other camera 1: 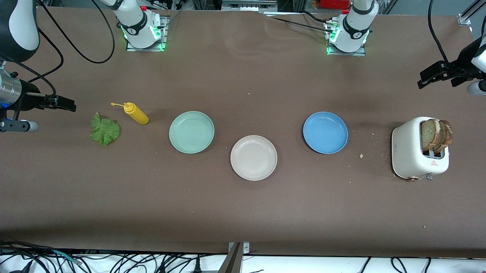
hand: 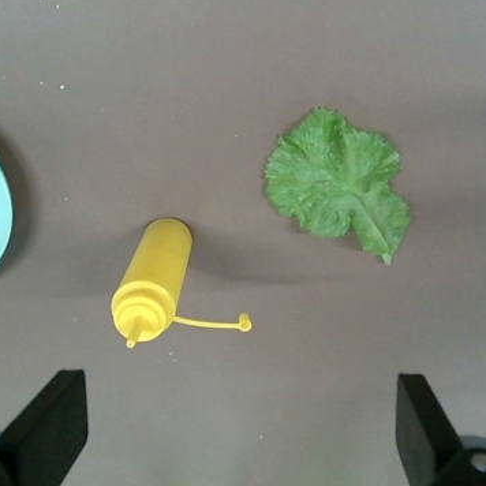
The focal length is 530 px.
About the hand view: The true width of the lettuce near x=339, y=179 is 14.6 centimeters.
